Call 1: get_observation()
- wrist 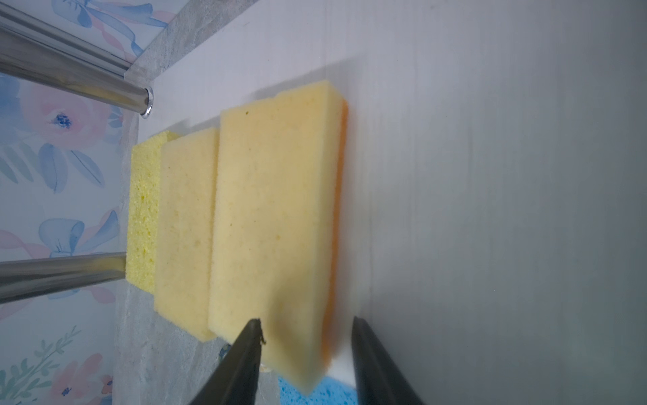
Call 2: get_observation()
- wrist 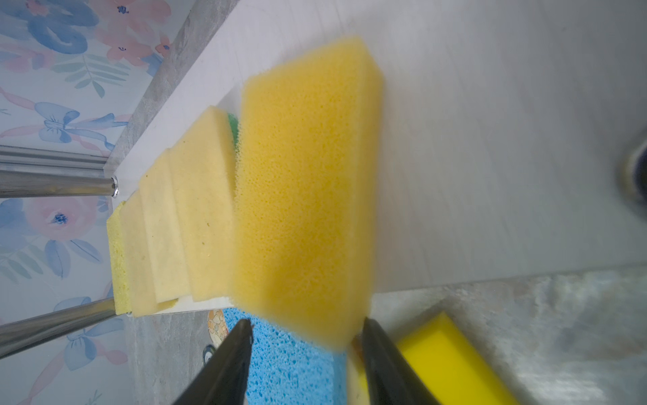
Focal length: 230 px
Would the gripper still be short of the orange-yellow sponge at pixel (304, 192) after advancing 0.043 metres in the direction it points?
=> no
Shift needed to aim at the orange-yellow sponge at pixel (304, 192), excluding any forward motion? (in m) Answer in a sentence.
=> Centering the claw on the orange-yellow sponge at pixel (304, 192) means moving it 0.000 metres to the right and 0.048 metres up.
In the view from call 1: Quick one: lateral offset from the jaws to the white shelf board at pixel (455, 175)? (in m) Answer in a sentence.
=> In the left-right direction, the white shelf board at pixel (455, 175) is displaced from the claw by 0.054 metres to the right.
